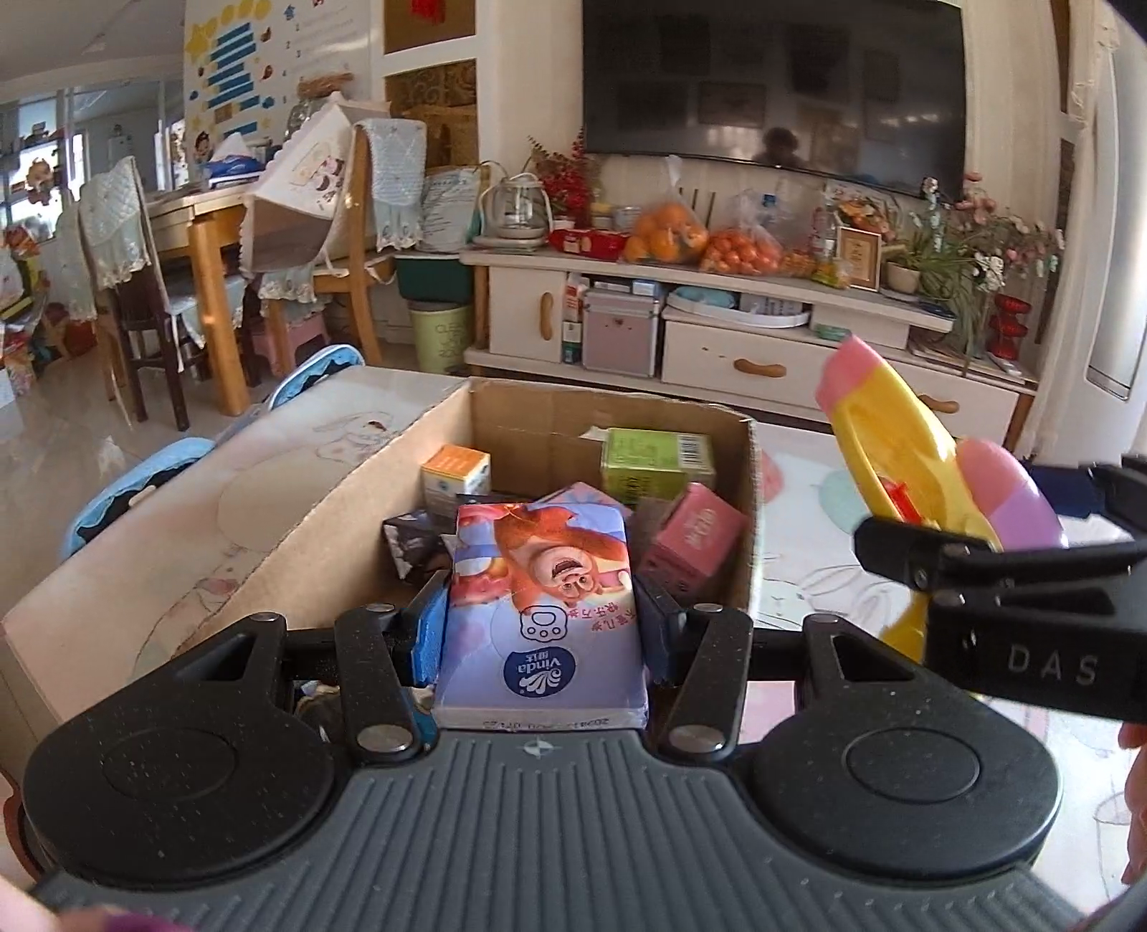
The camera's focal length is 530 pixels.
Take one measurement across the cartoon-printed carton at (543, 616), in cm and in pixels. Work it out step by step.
True size ≈ 4.5 cm
Edges: (447, 616), (635, 616)
Apparent size = 635 - 447 = 188 px
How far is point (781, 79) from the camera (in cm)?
102.1
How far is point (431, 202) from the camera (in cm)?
149.8
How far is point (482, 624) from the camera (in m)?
0.120
